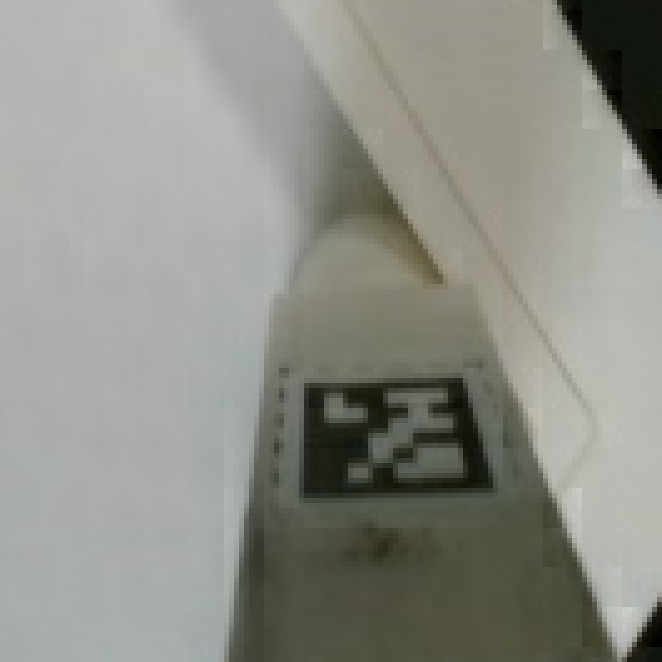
(1) Please give distance of the panel near 554,181 from the spot at 2,390. (in inches)
Solution: 4.0 in
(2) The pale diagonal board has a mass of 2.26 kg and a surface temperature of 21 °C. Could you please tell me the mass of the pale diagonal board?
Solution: The pale diagonal board has a mass of 2.26 kg.
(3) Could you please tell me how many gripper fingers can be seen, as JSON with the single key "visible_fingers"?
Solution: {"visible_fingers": 1}
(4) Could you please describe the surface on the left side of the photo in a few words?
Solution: A plain, whitish surface
(5) If I'm looking through this camera, how far away is the panel near 554,181, in inches?
Solution: 4.6 in
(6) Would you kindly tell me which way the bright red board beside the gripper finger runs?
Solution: The board beside the finger is whitish rather than bright red, and it runs diagonally from the upper left towards the lower right.
(7) Estimate the camera's range to the spot at 7,92. (in inches)
Solution: 5.5 in
